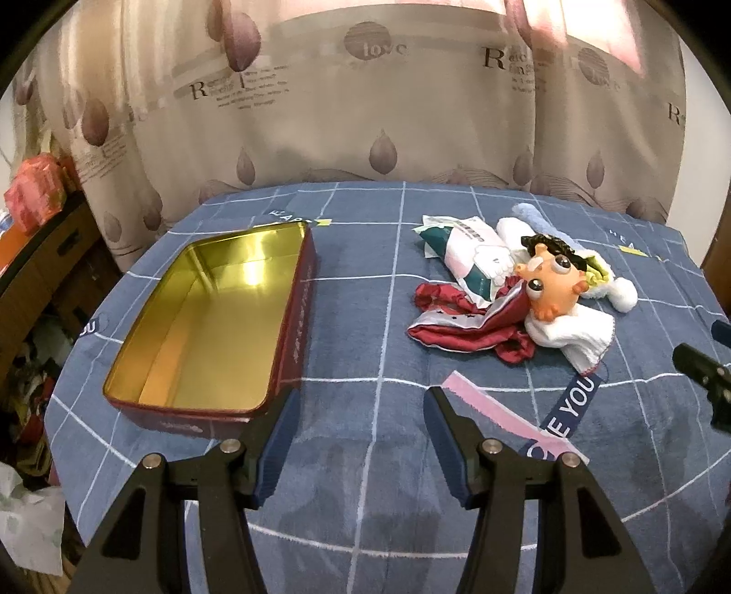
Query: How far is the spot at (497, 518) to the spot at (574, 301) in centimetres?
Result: 19.4cm
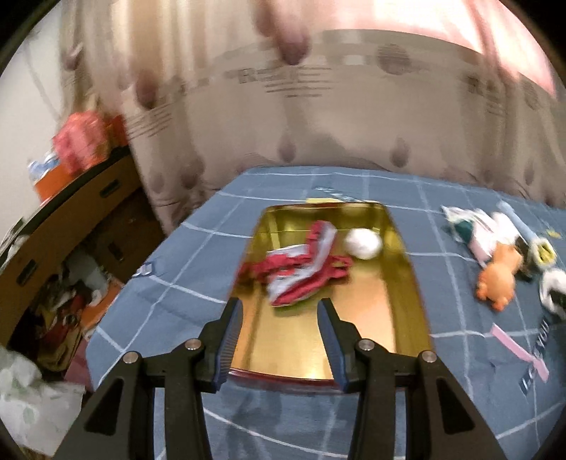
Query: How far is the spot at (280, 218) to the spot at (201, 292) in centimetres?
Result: 15.5cm
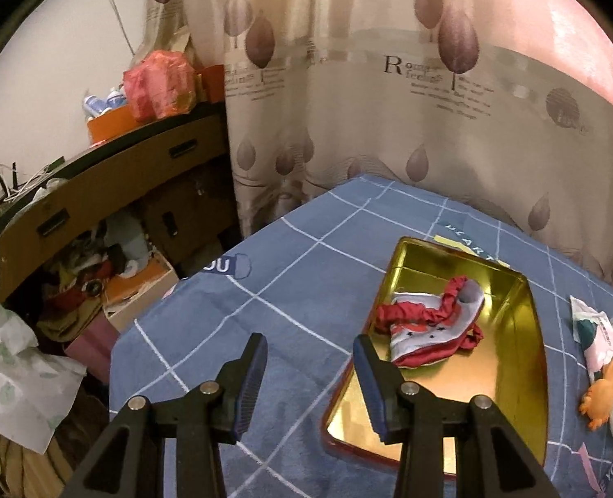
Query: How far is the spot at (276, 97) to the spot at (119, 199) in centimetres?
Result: 47.3cm
